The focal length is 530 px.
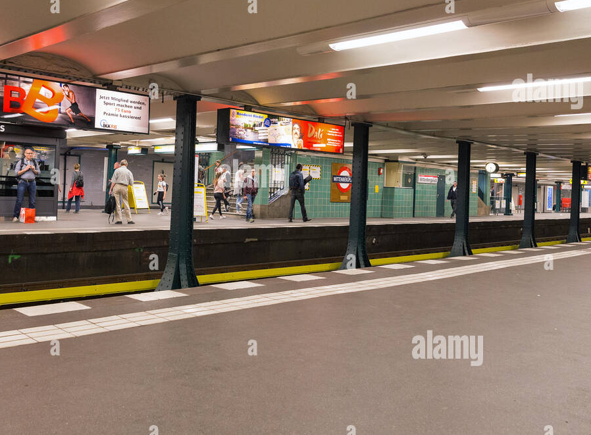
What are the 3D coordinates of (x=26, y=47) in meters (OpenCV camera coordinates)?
(-2.91, -1.84, 5.54)

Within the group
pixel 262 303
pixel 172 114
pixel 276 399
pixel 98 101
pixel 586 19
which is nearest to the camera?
pixel 276 399

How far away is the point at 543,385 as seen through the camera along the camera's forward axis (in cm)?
368

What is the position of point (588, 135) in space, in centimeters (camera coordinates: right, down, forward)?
(654, -184, 1252)

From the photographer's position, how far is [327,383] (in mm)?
3530

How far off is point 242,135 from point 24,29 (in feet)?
12.8

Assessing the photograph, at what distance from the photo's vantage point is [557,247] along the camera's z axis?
14561 millimetres

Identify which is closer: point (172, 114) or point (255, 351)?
point (255, 351)

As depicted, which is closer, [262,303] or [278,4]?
[278,4]

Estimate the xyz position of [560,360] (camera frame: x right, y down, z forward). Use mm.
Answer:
(2016, 1096, 4281)

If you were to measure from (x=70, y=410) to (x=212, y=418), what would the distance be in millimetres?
788

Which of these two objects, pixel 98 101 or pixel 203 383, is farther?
pixel 98 101

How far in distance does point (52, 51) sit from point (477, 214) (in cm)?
2886

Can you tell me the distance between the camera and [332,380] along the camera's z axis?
359cm

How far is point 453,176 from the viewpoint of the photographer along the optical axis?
1127 inches

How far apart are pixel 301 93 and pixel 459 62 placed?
258 centimetres

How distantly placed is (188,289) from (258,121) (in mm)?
3275

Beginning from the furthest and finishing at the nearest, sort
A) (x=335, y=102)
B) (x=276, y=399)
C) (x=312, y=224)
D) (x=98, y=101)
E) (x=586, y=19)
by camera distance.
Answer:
(x=312, y=224)
(x=335, y=102)
(x=98, y=101)
(x=586, y=19)
(x=276, y=399)

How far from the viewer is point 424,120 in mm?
10320

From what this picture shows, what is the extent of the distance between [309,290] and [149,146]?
58.5 ft

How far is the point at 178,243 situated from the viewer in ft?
24.2

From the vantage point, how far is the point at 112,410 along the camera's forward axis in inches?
114

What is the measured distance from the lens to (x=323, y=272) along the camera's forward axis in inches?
332
